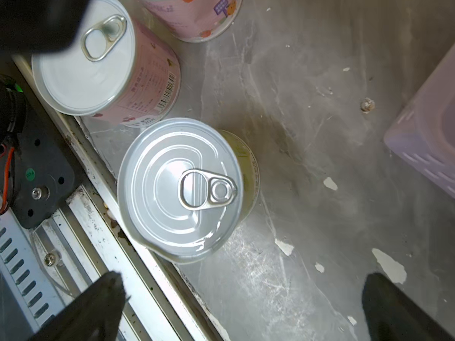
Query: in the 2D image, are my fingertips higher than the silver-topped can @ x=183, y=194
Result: No.
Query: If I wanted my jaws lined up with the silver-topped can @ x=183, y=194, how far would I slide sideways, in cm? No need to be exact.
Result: Roughly 3 centimetres left for the silver-topped can @ x=183, y=194.
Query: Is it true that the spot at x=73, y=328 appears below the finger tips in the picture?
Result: Yes.
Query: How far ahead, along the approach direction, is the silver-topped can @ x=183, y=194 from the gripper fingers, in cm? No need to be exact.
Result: Close to 5 centimetres.
